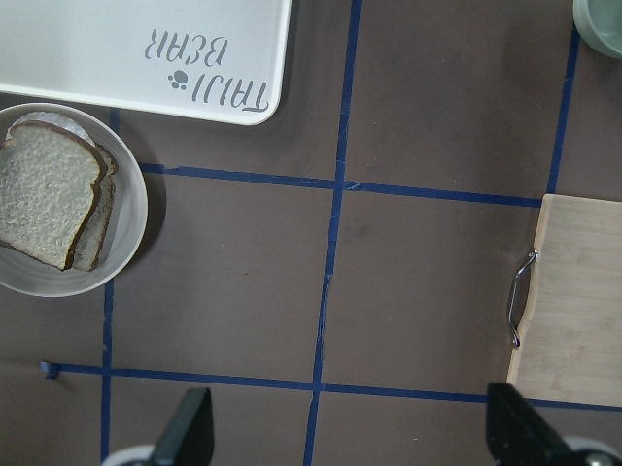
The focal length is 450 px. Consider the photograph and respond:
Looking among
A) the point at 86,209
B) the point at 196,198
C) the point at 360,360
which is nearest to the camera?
the point at 86,209

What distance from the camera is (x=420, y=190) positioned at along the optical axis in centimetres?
49.8

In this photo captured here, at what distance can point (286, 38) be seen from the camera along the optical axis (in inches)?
18.00

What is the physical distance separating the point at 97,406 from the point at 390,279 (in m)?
0.37

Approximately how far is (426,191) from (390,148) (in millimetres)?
63

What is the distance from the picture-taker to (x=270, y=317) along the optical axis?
0.52 meters

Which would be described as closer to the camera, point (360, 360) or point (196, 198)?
point (196, 198)

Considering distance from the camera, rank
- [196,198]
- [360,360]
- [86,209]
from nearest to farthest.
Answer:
[86,209]
[196,198]
[360,360]

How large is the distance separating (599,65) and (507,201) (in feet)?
0.57

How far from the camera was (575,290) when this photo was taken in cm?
50.7

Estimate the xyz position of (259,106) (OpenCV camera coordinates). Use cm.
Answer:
(-6.0, -13.1, 47.7)

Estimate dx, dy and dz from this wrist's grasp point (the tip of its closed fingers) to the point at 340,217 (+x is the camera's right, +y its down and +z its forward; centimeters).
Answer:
(1.6, -7.3, 34.0)

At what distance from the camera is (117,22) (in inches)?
18.09

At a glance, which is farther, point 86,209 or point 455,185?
point 455,185

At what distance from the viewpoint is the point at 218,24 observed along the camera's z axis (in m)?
0.46

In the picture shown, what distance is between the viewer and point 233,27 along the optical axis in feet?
1.52

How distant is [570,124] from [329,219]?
0.930 feet

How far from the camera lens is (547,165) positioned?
0.50 metres

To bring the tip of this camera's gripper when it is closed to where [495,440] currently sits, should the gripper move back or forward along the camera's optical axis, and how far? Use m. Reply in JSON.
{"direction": "back", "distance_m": 0.020}

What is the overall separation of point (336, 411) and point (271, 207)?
256 mm

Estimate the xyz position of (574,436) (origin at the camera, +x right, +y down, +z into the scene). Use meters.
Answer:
(0.315, 0.252, 0.544)

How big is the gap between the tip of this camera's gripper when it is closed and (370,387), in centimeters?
39.9

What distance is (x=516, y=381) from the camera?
523 mm

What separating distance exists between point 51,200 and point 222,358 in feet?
0.82

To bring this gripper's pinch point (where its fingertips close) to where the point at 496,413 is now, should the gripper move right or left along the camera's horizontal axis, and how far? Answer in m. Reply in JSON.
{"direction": "right", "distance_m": 0.044}

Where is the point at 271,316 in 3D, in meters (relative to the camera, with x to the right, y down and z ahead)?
(-0.052, 0.100, 0.516)

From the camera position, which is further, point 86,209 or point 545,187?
point 545,187
